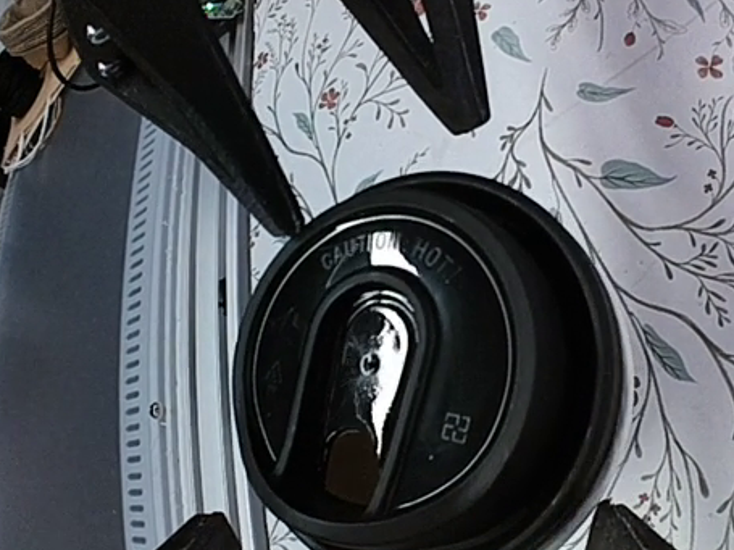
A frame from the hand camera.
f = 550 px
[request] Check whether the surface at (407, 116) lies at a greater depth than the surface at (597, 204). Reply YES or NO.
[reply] YES
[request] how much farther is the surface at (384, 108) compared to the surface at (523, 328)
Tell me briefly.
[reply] 20.5 cm.
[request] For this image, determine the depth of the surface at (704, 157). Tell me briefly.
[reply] Its depth is about 19.2 cm.
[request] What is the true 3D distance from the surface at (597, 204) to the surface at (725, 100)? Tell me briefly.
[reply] Estimated: 7.5 cm.
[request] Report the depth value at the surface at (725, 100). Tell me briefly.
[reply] I'd say 19.1 cm.
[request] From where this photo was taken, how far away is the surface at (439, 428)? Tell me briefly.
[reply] Somewhere near 9.5 cm.
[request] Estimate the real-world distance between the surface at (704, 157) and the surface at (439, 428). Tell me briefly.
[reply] approx 17.5 cm
